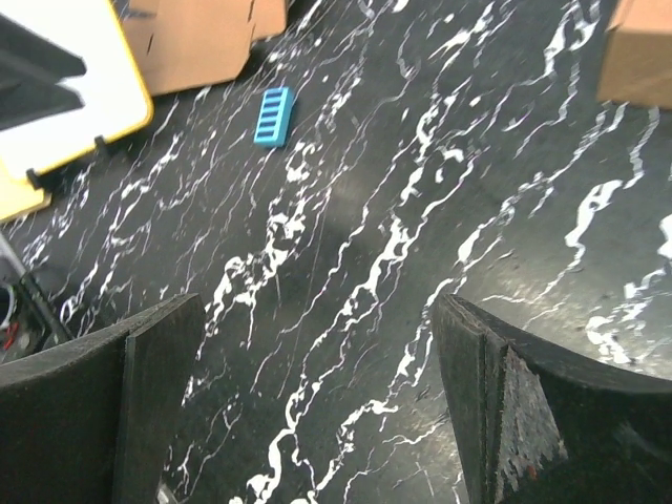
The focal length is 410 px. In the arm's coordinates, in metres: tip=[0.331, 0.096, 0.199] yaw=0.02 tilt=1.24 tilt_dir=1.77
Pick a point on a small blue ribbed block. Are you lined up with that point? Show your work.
Small blue ribbed block: pixel (278, 99)
Going straight down, the gripper lands at: (435, 345)
Offset right in the image ≈ -0.132 m
Offset up in the image ≈ 0.249 m
Image right, in the arm's axes = (cos(yaw), sin(yaw)) = (cos(0.02), sin(0.02)) = (1.000, 0.020)
Image up, in the arm's axes = (-sin(yaw), cos(yaw)) = (-0.020, 1.000)
Move = offset right · image right + offset up · image up = -0.132 · (1.000, 0.020) + 0.249 · (-0.020, 1.000) = (-0.137, 0.246) m
New position = tip + move = (0.331, 0.096) + (-0.137, 0.246) = (0.194, 0.342) m
Length of the move = √((-0.137)² + 0.246²) = 0.282 m
Lined up (within 0.02 m)? 0.282 ≥ 0.02, so no
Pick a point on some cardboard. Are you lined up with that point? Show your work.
Cardboard: pixel (635, 78)
Going straight down, the gripper lands at: (435, 345)
Offset right in the image ≈ 0.151 m
Offset up in the image ≈ 0.157 m
Image right, in the arm's axes = (cos(yaw), sin(yaw)) = (cos(0.02), sin(0.02)) = (1.000, 0.020)
Image up, in the arm's axes = (-sin(yaw), cos(yaw)) = (-0.020, 1.000)
Move = offset right · image right + offset up · image up = 0.151 · (1.000, 0.020) + 0.157 · (-0.020, 1.000) = (0.148, 0.160) m
New position = tip + move = (0.331, 0.096) + (0.148, 0.160) = (0.479, 0.256) m
Length of the move = √(0.148² + 0.160²) = 0.218 m
Lined up (within 0.02 m)? 0.218 ≥ 0.02, so no
